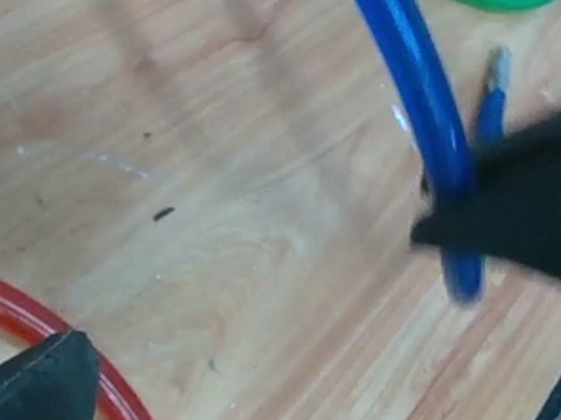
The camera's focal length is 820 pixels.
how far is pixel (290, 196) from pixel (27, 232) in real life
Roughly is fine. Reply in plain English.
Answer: 5 inches or so.
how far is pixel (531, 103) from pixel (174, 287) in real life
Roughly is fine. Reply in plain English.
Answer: 11 inches or so.
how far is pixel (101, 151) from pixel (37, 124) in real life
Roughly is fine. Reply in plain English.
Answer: 1 inch or so.
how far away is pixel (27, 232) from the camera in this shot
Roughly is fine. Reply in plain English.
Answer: Approximately 11 inches.
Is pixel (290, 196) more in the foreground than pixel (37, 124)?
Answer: nope
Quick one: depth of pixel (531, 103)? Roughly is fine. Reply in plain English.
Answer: About 20 inches from the camera.
